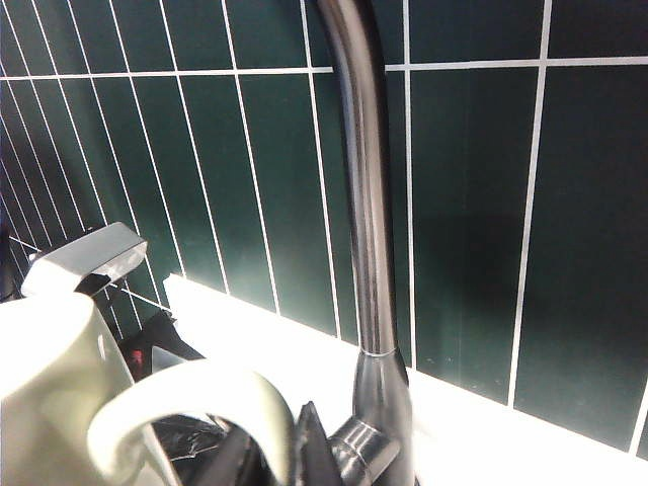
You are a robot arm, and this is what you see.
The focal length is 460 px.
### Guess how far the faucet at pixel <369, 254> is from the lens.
0.261 m

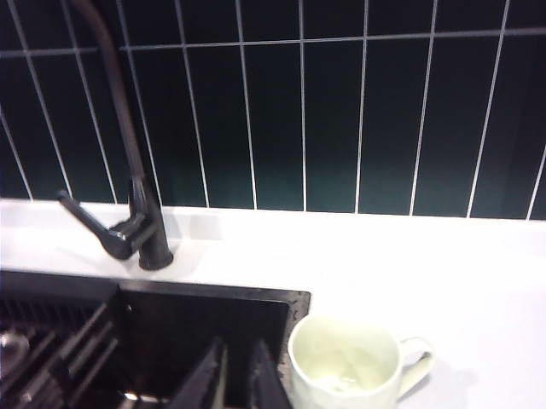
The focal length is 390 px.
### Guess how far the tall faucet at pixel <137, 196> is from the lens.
0.528 m

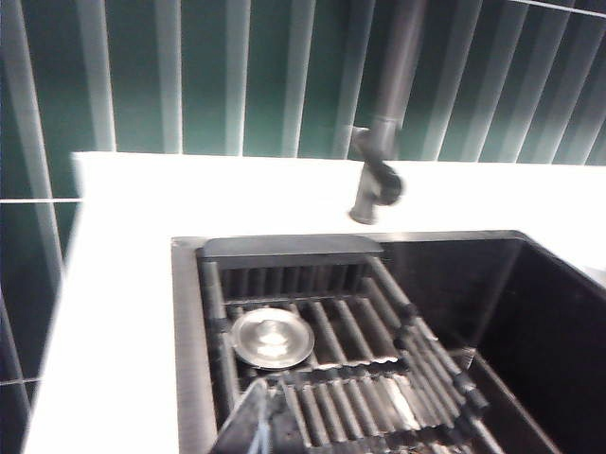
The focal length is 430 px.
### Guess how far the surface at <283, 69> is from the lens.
0.548 m

